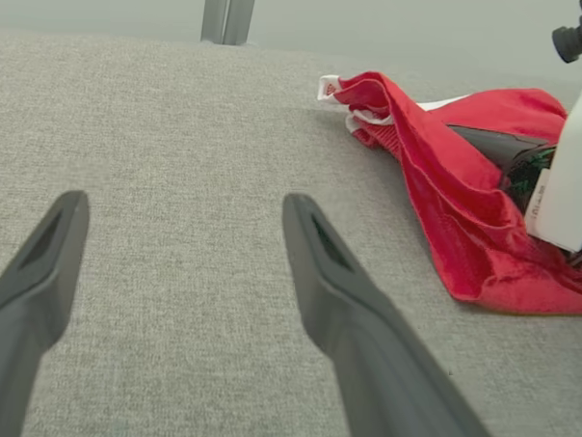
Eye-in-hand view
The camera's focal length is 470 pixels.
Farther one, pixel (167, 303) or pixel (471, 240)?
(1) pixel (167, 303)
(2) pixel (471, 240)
(2) pixel (471, 240)
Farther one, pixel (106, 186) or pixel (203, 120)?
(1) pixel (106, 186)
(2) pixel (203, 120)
(2) pixel (203, 120)
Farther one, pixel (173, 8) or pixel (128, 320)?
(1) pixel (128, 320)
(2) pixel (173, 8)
(2) pixel (173, 8)
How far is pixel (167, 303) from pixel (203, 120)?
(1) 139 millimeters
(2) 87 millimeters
(1) 139 millimeters
